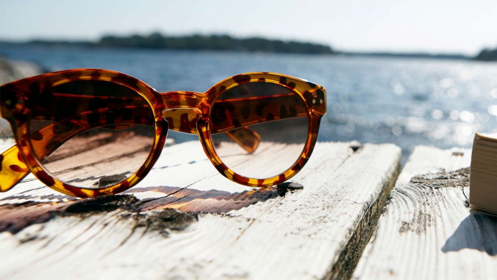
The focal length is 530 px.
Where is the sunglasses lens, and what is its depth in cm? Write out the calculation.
Position in the image: (91, 132)
Edge pixels: (29, 128), (154, 135)
Size in pixels = √((154 − 29)² + (135 − 128)²) = 125 px
Real size ≈ 4.7 cm
Distance = focal length × real size / size in pixels = 530 × 4.7 / 125 = 19.9 cm
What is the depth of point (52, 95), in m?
0.183
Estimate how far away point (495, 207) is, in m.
0.167
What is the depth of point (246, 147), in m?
0.233
